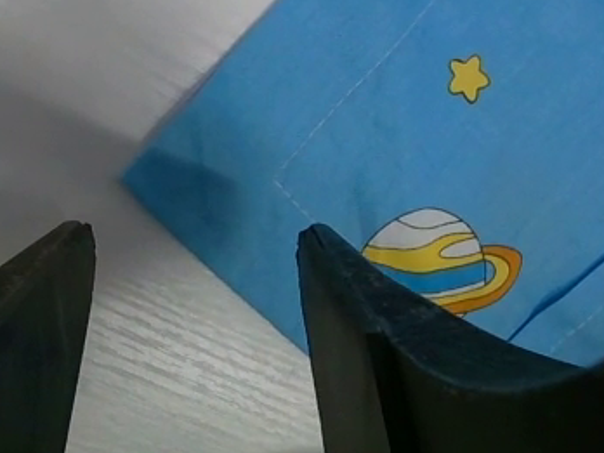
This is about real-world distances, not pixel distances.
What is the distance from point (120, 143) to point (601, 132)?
0.455 ft

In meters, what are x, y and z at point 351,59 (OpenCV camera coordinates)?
(0.012, -0.042, 0.168)

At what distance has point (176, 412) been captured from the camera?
0.17 meters

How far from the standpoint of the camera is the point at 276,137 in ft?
0.55

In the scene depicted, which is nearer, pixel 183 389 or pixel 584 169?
pixel 183 389

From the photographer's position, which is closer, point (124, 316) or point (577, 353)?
point (124, 316)

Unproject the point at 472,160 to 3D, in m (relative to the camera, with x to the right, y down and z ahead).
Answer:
(0.046, -0.018, 0.190)

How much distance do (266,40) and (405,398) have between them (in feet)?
0.35

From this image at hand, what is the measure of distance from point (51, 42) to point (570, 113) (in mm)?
143

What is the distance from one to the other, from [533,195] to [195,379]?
0.353ft

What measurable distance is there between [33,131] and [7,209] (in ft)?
0.06

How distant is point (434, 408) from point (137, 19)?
0.11m

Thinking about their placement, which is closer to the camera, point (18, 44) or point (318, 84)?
point (18, 44)

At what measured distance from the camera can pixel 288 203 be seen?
17.2 centimetres

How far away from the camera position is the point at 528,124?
0.637ft

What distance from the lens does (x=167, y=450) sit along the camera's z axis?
6.98 inches

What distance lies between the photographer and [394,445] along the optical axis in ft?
0.26

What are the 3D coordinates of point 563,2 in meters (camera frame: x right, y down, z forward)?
(0.071, -0.061, 0.189)

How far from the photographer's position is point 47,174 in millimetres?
147

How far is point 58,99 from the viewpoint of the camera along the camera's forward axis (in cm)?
14.3

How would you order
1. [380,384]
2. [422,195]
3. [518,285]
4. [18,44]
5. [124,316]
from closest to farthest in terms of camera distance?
[380,384], [18,44], [124,316], [422,195], [518,285]

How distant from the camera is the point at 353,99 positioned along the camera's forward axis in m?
0.17

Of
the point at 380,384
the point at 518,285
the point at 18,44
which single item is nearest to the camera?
the point at 380,384
